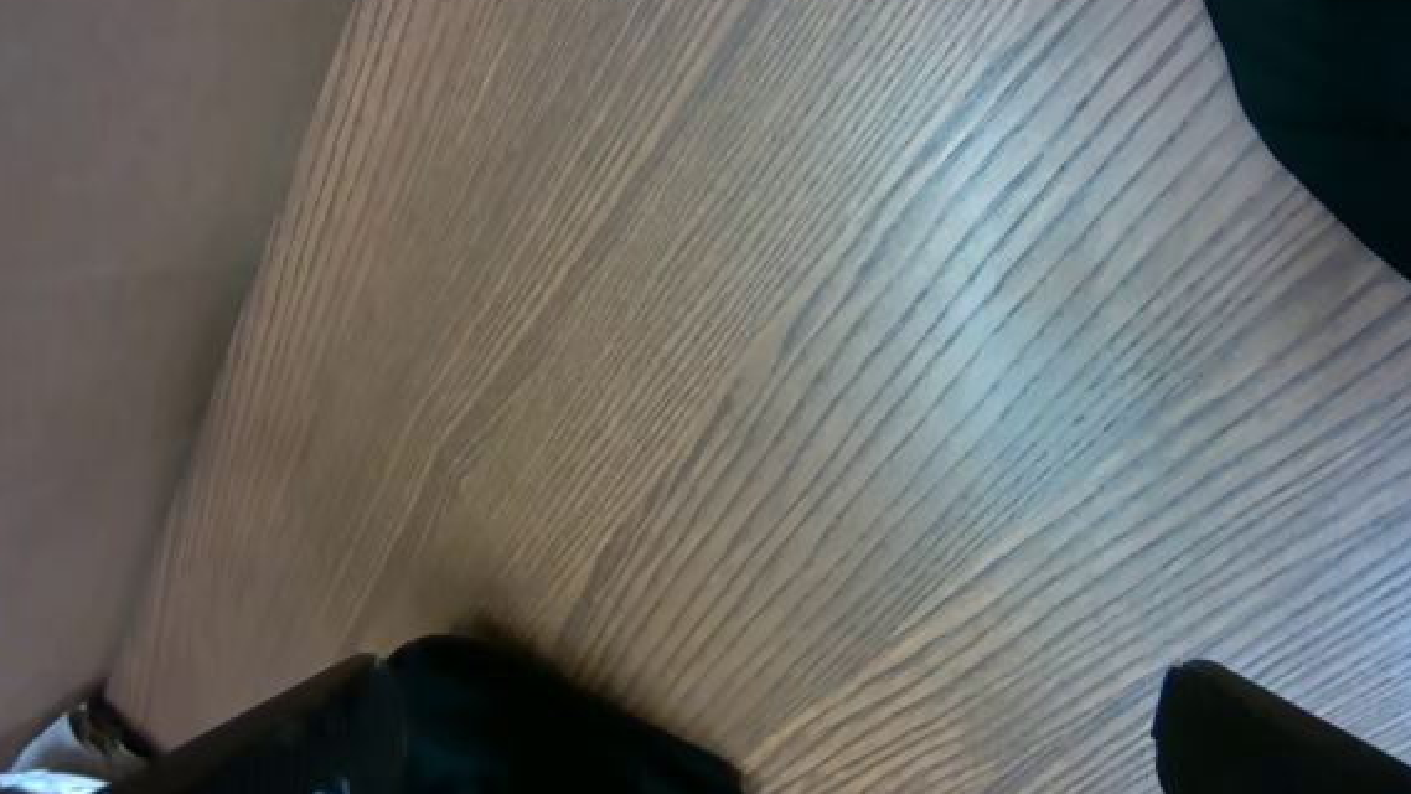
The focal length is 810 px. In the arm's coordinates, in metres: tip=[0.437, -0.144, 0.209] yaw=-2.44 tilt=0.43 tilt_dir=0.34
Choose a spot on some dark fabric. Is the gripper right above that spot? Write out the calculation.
Dark fabric: at (1407, 60)
Where the gripper would land: (1019, 351)
Offset right in the picture ≈ 0.095 m
Offset up in the picture ≈ 0.091 m
Picture right, in the arm's axes = (cos(yaw), sin(yaw)) = (cos(-2.44), sin(-2.44)) = (-0.764, -0.645)
Picture up, in the arm's axes = (-sin(yaw), cos(yaw)) = (0.645, -0.764)
Move = offset right · picture right + offset up · picture up = 0.095 · (-0.764, -0.645) + 0.091 · (0.645, -0.764) = (-0.014, -0.131) m
New position = tip + move = (0.437, -0.144) + (-0.014, -0.131) = (0.423, -0.275) m
Distance to move = √((-0.014)² + (-0.131)²) = 0.132 m
Lined up (within 0.02 m)? 0.132 ≥ 0.02, so no
